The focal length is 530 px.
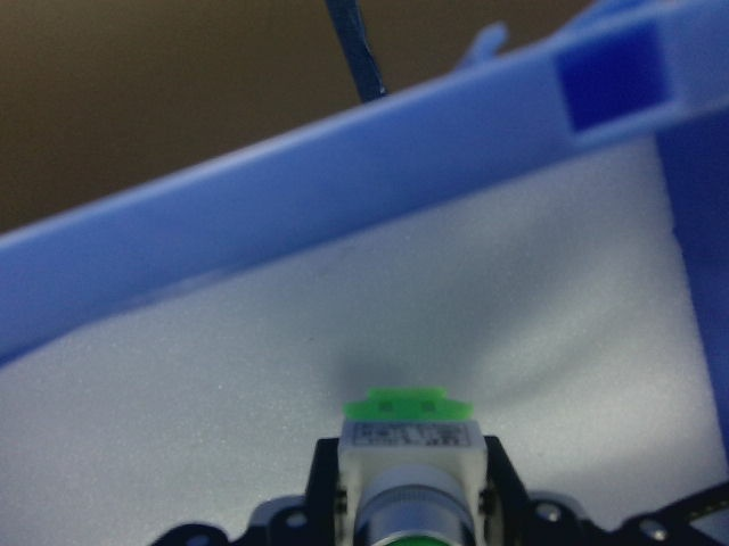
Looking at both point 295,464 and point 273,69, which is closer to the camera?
point 273,69

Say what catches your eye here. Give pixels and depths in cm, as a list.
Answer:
- button (407, 456): 13.4 cm

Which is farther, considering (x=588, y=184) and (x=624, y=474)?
(x=624, y=474)

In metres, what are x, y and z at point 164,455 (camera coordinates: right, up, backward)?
(-0.082, -0.073, -0.210)

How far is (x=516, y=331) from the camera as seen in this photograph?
0.657 ft

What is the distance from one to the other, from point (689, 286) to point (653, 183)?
41mm

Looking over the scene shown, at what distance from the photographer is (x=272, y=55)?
183 mm

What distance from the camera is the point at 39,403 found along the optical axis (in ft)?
0.68

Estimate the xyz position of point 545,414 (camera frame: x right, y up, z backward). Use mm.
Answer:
(69, -56, -206)

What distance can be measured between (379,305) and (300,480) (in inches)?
3.11

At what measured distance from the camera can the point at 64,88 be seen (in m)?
0.18

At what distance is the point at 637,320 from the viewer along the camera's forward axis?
199mm

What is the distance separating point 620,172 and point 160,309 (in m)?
0.18

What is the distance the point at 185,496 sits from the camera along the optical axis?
213 millimetres

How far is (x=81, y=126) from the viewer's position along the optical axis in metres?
0.19

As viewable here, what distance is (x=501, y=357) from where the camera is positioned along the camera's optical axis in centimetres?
20.2

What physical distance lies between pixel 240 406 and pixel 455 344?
87 millimetres

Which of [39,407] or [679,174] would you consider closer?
[679,174]
